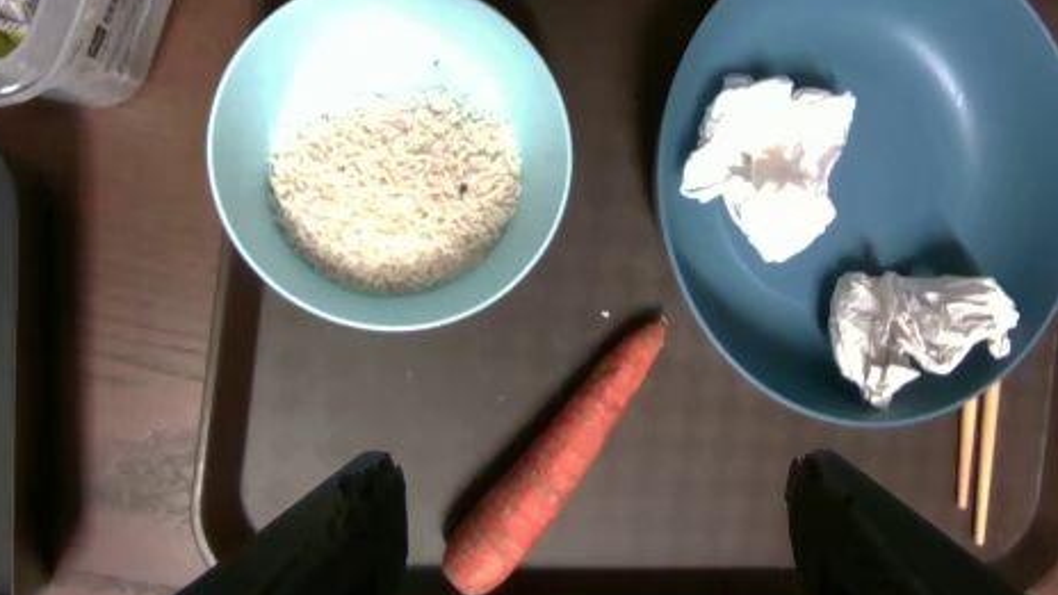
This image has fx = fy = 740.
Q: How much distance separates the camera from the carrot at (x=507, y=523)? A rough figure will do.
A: 28 cm
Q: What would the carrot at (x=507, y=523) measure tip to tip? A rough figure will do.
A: 13 cm
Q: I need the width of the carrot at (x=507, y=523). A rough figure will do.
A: 2 cm
